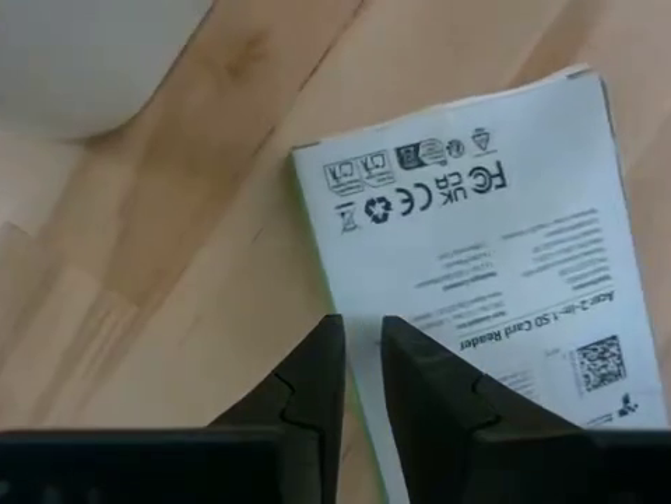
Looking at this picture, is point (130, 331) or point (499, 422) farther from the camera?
point (130, 331)

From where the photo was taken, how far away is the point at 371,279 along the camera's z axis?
0.119 m

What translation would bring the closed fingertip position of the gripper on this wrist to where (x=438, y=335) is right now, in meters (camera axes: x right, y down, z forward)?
(0.020, 0.002, 0.012)

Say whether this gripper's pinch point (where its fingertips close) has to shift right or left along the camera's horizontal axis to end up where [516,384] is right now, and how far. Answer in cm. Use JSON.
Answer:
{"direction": "right", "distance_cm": 4.3}

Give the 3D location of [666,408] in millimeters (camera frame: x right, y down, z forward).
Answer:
(101, 48, 139)

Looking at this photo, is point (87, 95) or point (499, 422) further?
point (87, 95)

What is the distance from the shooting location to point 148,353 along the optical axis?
0.117 metres

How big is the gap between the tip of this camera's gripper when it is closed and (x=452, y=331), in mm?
28

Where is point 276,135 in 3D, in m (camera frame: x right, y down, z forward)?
(-0.016, -0.031, 0.119)

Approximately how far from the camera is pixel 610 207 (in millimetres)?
131

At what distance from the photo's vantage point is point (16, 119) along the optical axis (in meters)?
0.105

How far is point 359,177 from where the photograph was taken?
0.385 feet

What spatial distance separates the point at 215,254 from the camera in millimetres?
119

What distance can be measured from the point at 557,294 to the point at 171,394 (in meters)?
0.110

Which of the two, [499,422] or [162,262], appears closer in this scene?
[499,422]

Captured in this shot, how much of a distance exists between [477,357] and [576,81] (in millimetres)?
84

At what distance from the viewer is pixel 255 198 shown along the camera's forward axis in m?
0.120

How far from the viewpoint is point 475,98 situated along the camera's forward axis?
0.126m

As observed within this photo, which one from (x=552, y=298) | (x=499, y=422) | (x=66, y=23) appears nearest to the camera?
(x=499, y=422)

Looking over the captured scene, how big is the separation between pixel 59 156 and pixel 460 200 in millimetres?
103

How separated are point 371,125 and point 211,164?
1.72 inches

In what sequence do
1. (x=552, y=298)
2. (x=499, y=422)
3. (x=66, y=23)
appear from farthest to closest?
(x=552, y=298)
(x=66, y=23)
(x=499, y=422)

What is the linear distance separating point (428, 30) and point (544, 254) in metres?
0.069

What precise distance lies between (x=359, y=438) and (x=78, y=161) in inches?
4.12

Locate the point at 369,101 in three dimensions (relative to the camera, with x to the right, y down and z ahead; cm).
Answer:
(0.9, -4.1, 12.3)

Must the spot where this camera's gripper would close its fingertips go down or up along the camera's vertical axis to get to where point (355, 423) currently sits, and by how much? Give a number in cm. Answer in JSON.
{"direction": "down", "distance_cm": 2.8}

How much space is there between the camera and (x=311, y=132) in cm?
12.1
